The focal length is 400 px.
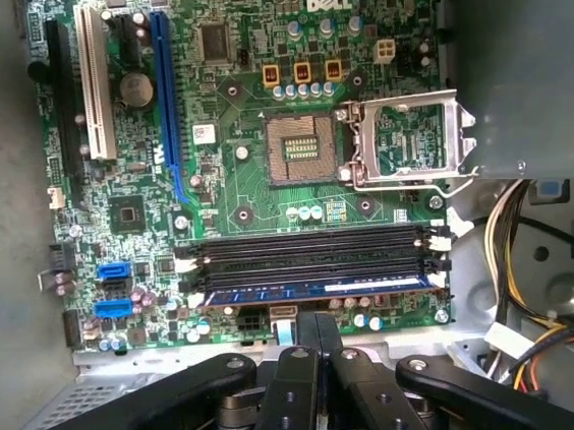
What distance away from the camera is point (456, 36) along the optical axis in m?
0.236

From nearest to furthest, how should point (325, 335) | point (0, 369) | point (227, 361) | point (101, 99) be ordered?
point (227, 361) < point (325, 335) < point (0, 369) < point (101, 99)

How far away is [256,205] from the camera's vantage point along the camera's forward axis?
248 millimetres

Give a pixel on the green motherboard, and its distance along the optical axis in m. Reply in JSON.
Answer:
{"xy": [246, 185], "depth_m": 0.247}

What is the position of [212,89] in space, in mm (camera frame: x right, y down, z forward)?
(-45, -75, 242)

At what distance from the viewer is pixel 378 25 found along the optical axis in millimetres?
238

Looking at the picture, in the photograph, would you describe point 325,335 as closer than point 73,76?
Yes

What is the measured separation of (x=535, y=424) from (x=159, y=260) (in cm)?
21.6

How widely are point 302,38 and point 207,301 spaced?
0.542 ft

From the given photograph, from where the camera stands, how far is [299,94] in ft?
0.774

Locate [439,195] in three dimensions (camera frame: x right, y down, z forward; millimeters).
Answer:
(94, -12, 247)

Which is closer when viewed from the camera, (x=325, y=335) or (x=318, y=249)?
(x=325, y=335)

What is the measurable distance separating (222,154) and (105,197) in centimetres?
7.8

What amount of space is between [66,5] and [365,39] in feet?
0.588

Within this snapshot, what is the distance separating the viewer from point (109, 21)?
23.4 cm

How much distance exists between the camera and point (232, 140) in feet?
0.804

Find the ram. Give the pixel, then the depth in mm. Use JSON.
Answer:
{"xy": [317, 295], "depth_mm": 229}

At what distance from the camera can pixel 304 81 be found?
23.5cm

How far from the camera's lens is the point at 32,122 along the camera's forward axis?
0.241m
